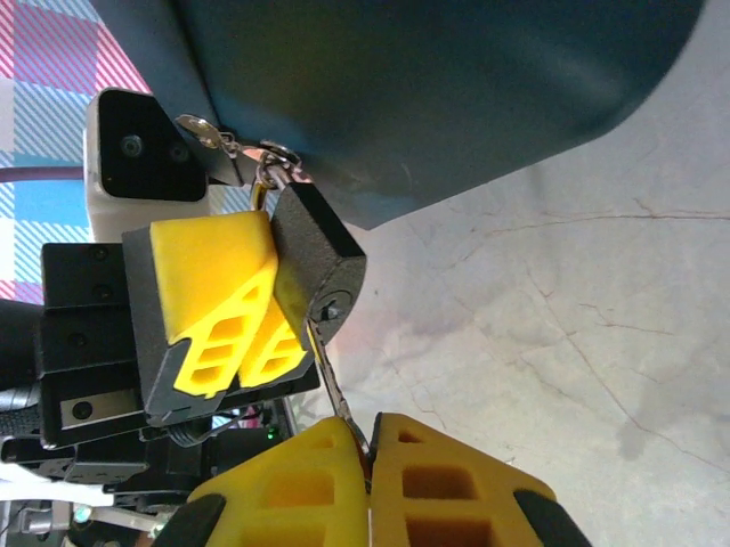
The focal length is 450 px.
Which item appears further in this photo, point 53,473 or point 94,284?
point 53,473

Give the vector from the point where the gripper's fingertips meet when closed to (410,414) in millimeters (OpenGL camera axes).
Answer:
(23, -32, -122)

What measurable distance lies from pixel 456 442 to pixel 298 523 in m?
0.032

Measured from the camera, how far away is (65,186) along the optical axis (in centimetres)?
59.1

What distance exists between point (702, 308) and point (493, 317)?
0.236 ft

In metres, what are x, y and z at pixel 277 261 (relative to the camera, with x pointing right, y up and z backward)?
(-0.021, 0.003, -0.112)

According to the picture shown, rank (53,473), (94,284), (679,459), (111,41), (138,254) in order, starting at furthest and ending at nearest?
(111,41) > (53,473) > (94,284) > (138,254) > (679,459)

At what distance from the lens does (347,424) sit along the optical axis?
8.5 cm

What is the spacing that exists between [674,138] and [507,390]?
0.292 feet

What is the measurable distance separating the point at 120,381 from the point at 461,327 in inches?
5.08

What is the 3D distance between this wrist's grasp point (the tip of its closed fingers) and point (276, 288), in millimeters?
45

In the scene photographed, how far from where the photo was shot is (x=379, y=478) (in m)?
0.066

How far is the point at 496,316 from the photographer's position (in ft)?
0.529

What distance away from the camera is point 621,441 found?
0.362 feet

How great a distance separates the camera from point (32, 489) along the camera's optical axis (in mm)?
328

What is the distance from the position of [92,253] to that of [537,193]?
0.508ft

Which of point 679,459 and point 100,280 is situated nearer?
point 679,459

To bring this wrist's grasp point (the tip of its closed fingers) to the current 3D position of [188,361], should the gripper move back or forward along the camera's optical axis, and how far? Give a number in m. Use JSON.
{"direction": "forward", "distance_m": 0.029}

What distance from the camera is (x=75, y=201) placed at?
601mm

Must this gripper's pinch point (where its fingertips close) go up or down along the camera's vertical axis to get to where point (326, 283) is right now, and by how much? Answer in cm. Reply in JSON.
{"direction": "up", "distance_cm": 3.3}

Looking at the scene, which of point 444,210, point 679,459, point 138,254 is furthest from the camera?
point 444,210

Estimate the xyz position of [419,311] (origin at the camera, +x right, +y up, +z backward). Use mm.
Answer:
(29, -18, -217)

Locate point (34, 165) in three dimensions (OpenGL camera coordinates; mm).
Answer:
(-420, 142, -574)

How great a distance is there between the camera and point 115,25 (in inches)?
3.11

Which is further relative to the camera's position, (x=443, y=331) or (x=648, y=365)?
(x=443, y=331)

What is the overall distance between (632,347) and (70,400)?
168 mm

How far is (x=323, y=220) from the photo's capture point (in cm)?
10.0
